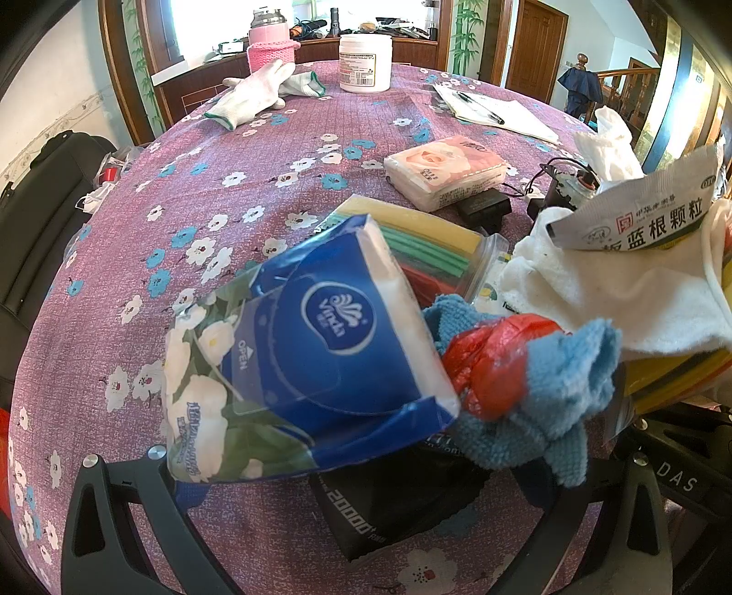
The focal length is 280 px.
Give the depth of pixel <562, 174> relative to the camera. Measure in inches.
Around 5 inches

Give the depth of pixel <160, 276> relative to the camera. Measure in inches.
Around 6 inches

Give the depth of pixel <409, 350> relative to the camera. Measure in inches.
Around 2 inches

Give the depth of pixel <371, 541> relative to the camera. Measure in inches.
Around 3 inches

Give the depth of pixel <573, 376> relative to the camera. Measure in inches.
Around 2 inches

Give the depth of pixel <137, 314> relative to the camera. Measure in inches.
Around 5 inches

